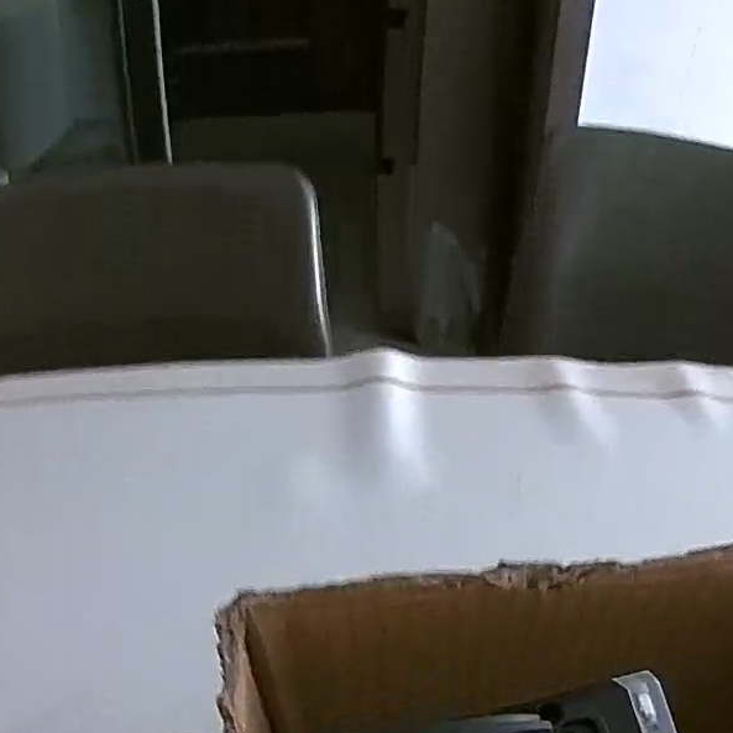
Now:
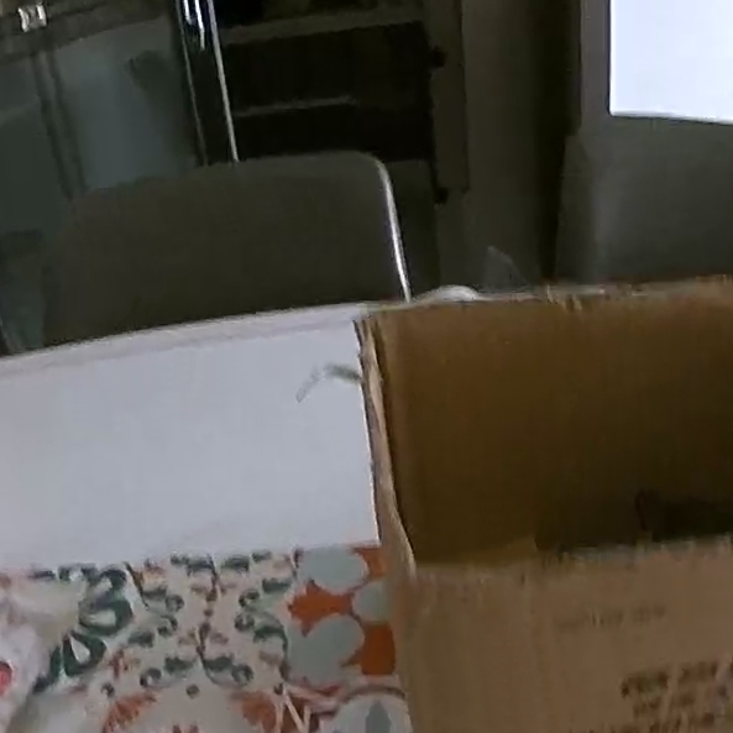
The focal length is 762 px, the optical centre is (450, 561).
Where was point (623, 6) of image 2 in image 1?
out of view
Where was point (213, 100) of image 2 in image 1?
[145, 50]
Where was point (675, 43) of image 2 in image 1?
[663, 26]
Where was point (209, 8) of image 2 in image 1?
out of view
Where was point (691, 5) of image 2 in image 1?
out of view
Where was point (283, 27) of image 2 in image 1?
out of view
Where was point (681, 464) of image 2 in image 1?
hidden
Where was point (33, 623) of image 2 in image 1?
out of view
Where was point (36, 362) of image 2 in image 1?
out of view
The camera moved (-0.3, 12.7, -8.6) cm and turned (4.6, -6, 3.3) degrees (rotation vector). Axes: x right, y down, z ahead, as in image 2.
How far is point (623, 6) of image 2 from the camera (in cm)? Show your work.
In image 1: out of view, so can't triangulate
Depth ≈ 105.4 cm
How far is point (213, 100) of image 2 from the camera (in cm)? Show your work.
In image 1: (145, 50)
Lens distortion: too large to triangulate
Depth ≈ 122.3 cm
